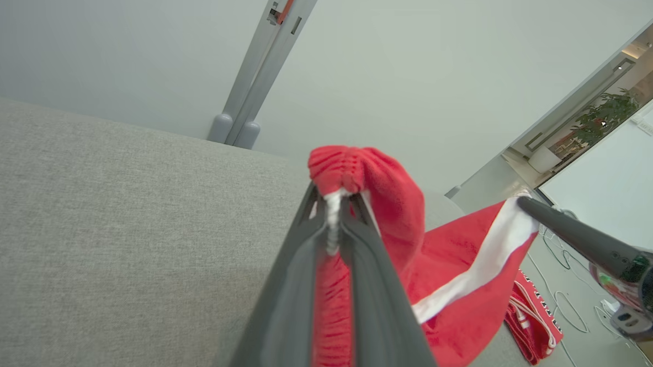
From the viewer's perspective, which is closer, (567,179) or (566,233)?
(566,233)

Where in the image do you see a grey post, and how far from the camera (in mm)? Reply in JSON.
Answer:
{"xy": [258, 80], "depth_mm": 575}

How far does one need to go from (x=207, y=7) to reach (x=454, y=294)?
0.55 meters

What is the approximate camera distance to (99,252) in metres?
0.19

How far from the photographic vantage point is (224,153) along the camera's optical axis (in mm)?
351

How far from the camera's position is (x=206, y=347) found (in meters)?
0.19

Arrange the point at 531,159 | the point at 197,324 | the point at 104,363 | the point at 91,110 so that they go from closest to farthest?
the point at 104,363, the point at 197,324, the point at 91,110, the point at 531,159

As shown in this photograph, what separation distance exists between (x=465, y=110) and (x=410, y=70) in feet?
0.96

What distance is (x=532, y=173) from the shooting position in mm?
4112

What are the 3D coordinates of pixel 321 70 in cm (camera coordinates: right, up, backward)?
(-1.1, 25.8, -59.9)

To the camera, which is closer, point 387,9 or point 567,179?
point 387,9

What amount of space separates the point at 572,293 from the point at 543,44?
73.30 inches

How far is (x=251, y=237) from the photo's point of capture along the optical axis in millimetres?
266

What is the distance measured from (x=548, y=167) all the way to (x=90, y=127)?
529.7 centimetres

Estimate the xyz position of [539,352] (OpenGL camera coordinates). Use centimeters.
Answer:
(31.0, -24.7, -39.1)

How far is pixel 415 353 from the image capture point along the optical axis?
5.2 centimetres

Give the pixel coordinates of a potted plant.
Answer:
[606, 116]

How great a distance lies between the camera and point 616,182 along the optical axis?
289.9 cm

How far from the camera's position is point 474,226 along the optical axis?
0.23 meters
